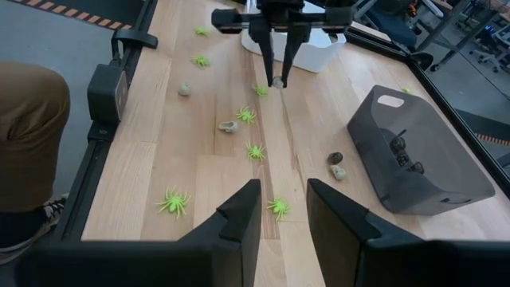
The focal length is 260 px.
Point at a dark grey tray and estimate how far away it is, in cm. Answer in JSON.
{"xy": [418, 159], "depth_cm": 45.6}
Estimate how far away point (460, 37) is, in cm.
357.6
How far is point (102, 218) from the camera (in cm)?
22.8
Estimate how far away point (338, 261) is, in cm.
7.3
